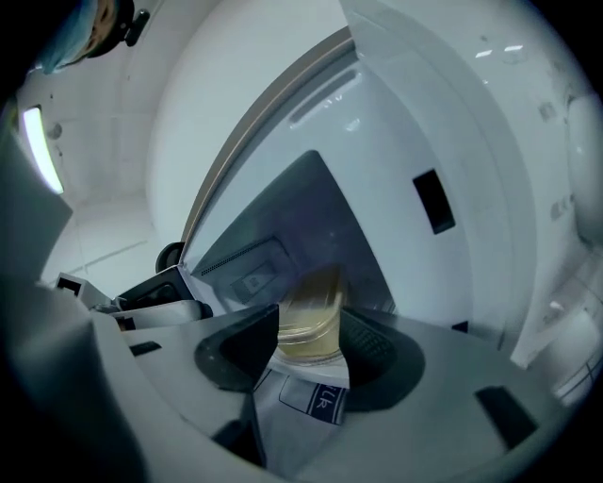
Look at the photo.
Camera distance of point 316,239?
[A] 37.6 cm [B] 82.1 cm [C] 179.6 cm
[A] 37.6 cm
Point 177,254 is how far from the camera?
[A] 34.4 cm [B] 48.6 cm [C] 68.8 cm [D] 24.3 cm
[B] 48.6 cm
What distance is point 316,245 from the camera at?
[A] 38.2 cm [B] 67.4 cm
[A] 38.2 cm
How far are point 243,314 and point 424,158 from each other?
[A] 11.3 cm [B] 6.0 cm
[A] 11.3 cm
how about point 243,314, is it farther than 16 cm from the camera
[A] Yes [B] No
[B] No
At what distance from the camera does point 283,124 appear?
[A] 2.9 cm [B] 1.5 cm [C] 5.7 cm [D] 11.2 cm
[C] 5.7 cm
